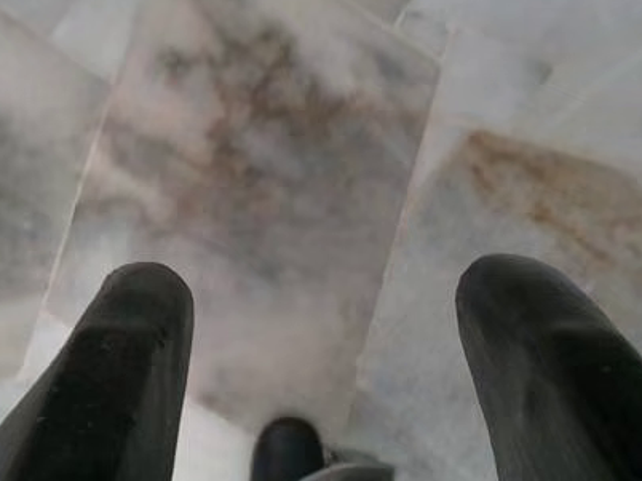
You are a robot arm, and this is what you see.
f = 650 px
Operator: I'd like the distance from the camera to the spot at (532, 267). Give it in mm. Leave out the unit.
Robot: 100
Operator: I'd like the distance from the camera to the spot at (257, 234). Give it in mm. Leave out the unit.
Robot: 631
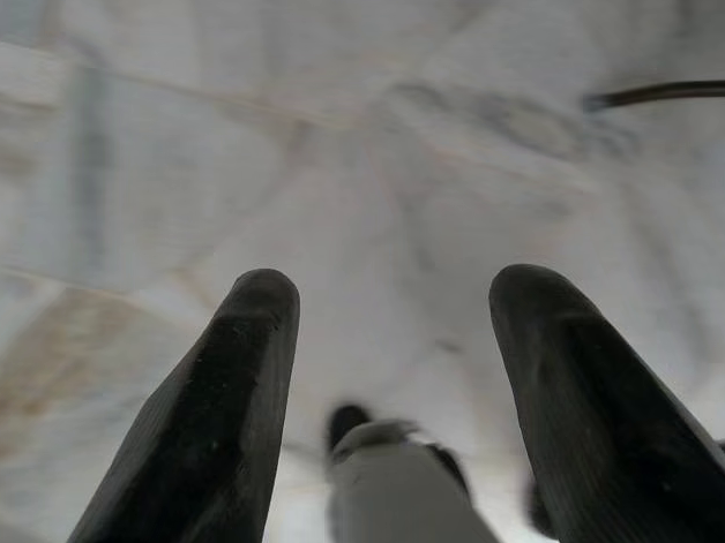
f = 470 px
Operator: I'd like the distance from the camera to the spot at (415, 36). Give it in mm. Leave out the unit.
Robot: 743
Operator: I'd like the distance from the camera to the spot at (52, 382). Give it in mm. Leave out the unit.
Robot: 606
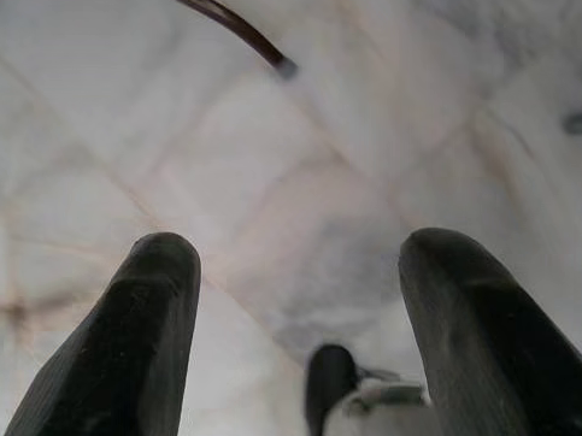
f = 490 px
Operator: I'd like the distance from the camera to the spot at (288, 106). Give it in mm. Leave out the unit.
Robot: 689
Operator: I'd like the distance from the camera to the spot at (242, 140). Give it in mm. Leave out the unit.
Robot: 678
